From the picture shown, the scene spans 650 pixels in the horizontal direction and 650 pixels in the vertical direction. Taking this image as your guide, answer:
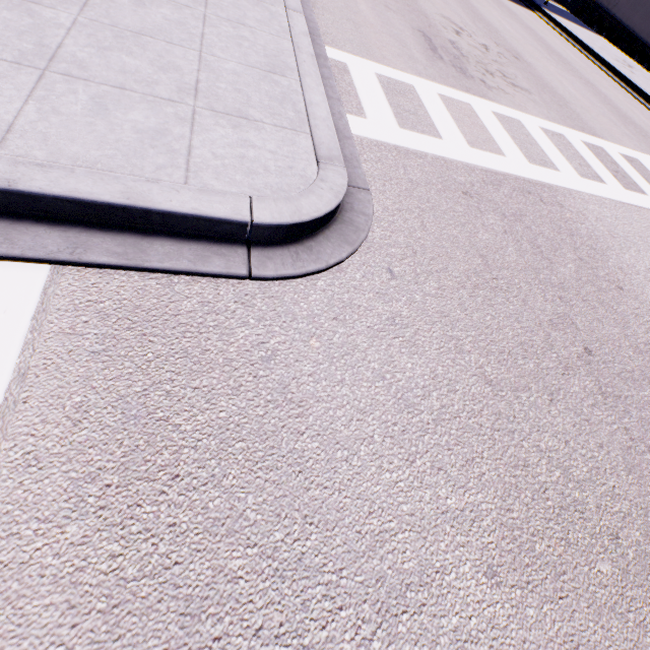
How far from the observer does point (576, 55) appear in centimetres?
1480

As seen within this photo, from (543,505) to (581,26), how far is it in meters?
29.0

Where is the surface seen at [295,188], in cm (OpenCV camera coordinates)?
(-29, -132, 314)

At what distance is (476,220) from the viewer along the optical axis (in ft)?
14.5

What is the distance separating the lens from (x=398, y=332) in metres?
2.95

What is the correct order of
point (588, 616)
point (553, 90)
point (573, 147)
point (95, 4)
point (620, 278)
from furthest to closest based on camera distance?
point (553, 90), point (573, 147), point (620, 278), point (95, 4), point (588, 616)

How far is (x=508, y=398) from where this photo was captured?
2.94m

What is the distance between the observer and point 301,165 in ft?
11.1

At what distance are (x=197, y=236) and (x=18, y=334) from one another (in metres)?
1.36

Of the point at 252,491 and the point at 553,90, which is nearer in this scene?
the point at 252,491

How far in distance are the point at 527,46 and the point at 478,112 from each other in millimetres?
9398

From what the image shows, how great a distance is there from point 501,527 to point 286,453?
1.62 metres

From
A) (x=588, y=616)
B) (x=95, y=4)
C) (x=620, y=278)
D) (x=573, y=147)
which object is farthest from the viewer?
(x=573, y=147)

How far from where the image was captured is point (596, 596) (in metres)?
2.26

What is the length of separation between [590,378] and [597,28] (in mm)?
37047

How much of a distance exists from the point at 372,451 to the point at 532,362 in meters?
2.10

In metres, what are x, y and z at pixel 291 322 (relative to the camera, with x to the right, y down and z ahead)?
(-0.27, -0.02, 2.66)

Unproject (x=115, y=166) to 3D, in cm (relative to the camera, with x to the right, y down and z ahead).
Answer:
(-167, -127, 259)

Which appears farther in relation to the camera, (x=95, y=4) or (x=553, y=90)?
(x=553, y=90)

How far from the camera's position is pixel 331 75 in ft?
17.2

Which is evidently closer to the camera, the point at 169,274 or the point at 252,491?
the point at 252,491

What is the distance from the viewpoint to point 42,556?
1547 millimetres

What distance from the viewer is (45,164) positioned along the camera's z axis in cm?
237
